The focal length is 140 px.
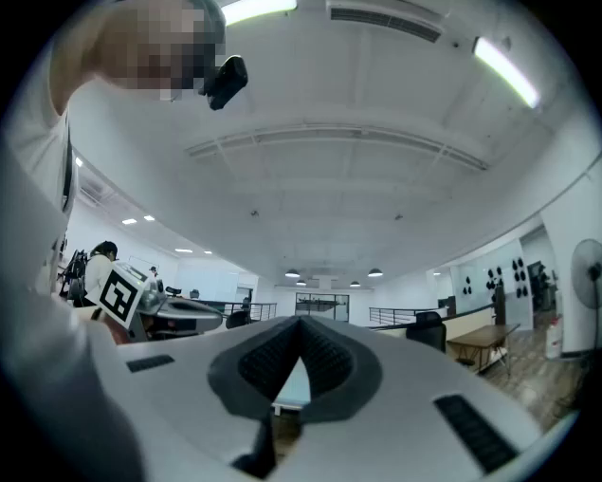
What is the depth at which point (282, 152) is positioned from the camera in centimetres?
222.0

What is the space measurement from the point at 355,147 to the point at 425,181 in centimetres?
175.8

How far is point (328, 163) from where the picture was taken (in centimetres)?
241.0

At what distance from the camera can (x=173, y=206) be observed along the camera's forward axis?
1.969 metres

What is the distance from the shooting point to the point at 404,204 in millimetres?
3028

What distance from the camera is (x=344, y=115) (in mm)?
1471

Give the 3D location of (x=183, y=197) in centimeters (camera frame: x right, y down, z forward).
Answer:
(-210.0, -78.1, 210.2)

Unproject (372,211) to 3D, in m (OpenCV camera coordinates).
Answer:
(1.802, -0.765, 3.388)

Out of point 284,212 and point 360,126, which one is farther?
point 284,212

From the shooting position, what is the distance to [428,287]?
3455 millimetres

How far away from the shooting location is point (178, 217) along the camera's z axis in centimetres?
211.4

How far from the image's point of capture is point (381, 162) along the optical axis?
2213 millimetres

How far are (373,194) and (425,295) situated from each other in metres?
3.637

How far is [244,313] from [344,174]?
2782mm

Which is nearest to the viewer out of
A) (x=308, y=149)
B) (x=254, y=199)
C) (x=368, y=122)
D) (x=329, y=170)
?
(x=368, y=122)

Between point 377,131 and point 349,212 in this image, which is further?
point 349,212

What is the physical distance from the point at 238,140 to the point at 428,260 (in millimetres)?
5110

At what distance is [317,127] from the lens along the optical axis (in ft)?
5.362

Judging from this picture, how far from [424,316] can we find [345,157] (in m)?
2.586

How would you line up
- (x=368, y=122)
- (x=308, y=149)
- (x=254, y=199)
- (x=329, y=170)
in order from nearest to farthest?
1. (x=368, y=122)
2. (x=308, y=149)
3. (x=329, y=170)
4. (x=254, y=199)

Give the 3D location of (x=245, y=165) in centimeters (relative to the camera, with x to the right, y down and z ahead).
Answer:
(-105.6, -142.8, 244.4)

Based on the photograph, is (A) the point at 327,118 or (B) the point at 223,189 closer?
(A) the point at 327,118

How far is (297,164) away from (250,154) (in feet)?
2.784
